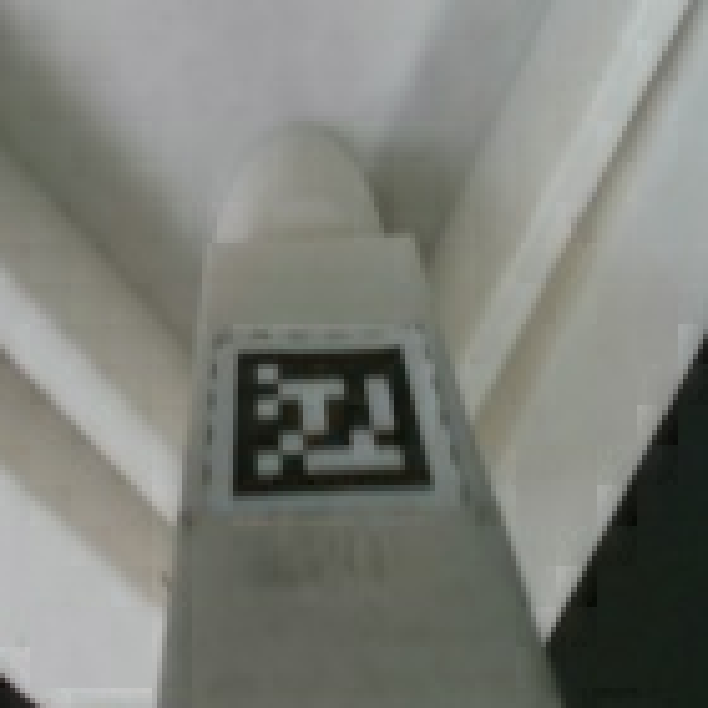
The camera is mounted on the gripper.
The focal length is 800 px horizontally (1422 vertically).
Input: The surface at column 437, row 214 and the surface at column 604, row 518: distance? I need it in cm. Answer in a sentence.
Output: The direct distance between the surface at column 437, row 214 and the surface at column 604, row 518 works out to 4.3 centimetres.
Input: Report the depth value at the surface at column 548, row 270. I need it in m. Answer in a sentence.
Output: Measured from the camera, the surface at column 548, row 270 is 0.132 metres away.
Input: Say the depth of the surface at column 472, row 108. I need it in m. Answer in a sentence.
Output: From where the picture was taken, the surface at column 472, row 108 is about 0.151 metres away.
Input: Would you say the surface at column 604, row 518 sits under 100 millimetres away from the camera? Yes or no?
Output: No
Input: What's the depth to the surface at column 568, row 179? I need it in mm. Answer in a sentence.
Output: From where the picture was taken, the surface at column 568, row 179 is about 129 millimetres away.
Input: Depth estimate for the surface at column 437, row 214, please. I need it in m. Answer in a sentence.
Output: The range from the camera to the surface at column 437, row 214 is 0.154 metres.
